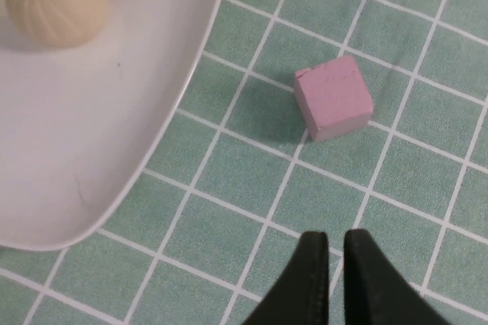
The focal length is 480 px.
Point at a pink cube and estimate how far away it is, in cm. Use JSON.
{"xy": [331, 89], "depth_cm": 26.9}
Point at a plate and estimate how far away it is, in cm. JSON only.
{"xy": [68, 109], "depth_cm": 28.7}
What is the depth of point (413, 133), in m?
0.30
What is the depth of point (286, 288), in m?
0.09
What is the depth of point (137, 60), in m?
0.30
